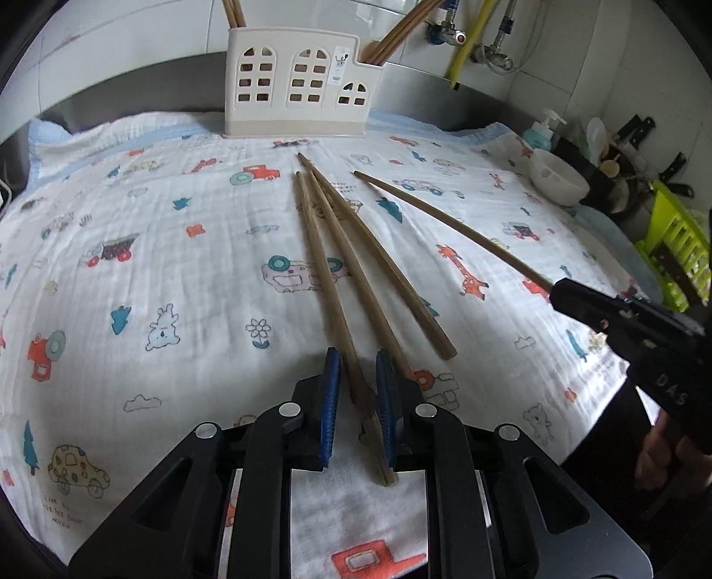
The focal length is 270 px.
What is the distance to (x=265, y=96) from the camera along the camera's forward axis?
0.247 m

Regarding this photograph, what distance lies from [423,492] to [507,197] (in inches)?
13.59

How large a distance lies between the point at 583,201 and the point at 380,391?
52.3 centimetres

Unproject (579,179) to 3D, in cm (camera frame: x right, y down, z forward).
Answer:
(41.2, -20.2, 35.9)

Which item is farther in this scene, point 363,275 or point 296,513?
point 363,275

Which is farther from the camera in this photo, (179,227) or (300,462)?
(179,227)

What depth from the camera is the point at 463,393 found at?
126 mm

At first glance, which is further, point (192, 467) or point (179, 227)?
point (179, 227)

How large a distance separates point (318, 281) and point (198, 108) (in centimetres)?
36.7

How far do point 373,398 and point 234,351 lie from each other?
0.068m

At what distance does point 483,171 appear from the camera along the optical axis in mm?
355

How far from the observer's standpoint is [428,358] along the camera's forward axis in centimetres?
13.6

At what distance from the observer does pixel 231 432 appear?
71mm

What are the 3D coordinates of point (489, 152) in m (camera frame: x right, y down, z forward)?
(0.252, -0.261, 0.443)

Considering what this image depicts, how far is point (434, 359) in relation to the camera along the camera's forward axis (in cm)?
13.6

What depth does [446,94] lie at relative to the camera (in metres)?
0.425

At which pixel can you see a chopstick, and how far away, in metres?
(332, 285), 0.153 metres

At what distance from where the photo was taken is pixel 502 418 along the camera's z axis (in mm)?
119
